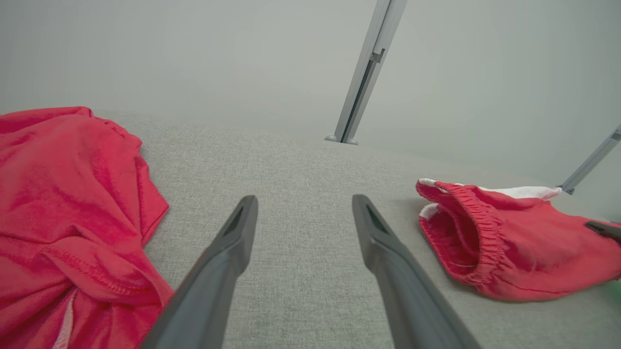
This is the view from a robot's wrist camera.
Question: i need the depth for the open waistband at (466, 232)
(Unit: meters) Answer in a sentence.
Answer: The estimated depth of the open waistband at (466, 232) from the camera is 0.218 m.

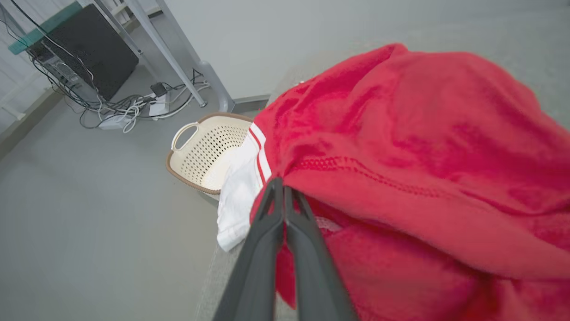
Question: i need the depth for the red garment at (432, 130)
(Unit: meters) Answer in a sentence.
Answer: The estimated depth of the red garment at (432, 130) from the camera is 0.132 m.

